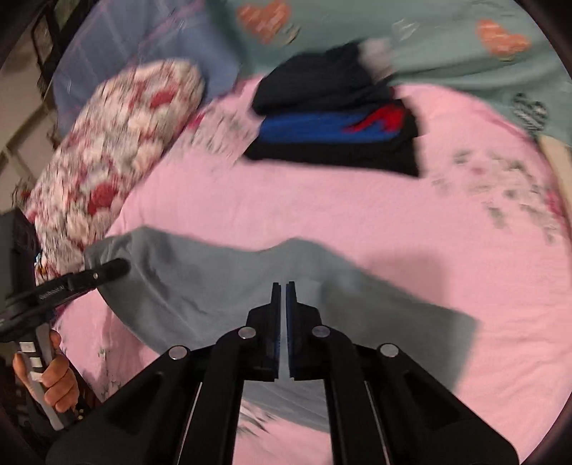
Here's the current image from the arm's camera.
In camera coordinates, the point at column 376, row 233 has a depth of 249 mm.
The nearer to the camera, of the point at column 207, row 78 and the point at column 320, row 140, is the point at column 320, row 140.
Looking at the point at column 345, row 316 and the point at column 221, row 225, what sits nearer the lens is the point at column 345, row 316.
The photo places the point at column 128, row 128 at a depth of 373 mm.
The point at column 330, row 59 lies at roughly 271 mm from the camera.
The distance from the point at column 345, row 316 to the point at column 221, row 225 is 207 mm.
